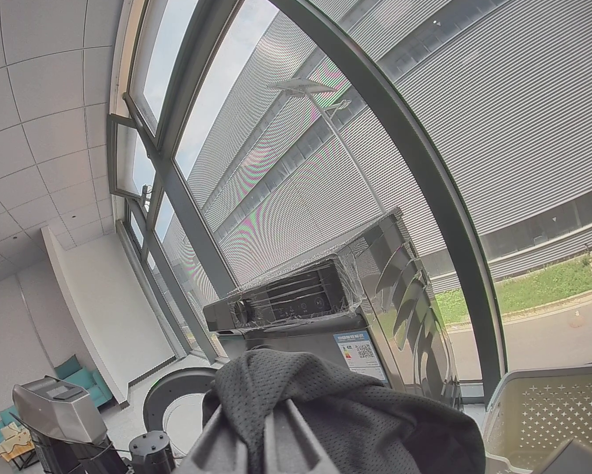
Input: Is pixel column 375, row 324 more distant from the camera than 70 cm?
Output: no
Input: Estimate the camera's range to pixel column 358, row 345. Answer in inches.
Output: Maybe 13.6 in.
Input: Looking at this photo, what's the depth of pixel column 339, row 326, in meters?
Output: Somewhere near 0.359 m.
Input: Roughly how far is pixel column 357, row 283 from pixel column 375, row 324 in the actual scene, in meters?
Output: Approximately 0.073 m.
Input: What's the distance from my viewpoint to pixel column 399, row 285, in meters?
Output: About 0.429 m from the camera.
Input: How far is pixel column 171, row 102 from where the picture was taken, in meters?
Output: Roughly 1.399 m.
